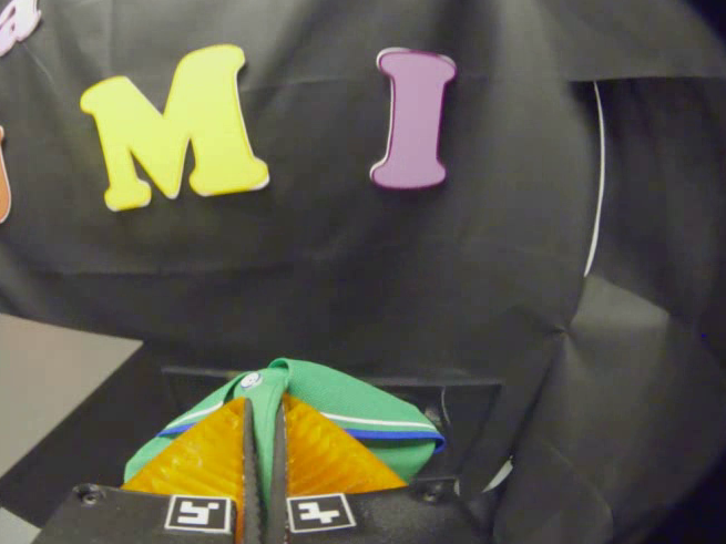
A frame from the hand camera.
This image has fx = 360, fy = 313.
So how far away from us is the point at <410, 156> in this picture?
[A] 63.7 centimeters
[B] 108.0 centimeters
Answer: [A] 63.7 centimeters
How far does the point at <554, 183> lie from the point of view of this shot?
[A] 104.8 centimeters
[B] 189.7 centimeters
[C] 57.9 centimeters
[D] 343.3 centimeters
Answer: [C] 57.9 centimeters
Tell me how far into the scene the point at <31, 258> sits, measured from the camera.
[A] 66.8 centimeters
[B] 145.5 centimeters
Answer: [A] 66.8 centimeters
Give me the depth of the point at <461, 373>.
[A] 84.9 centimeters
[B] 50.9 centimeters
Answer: [A] 84.9 centimeters
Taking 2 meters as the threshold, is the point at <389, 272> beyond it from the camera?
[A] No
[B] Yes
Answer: [A] No
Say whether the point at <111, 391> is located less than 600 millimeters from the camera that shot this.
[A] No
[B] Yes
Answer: [B] Yes
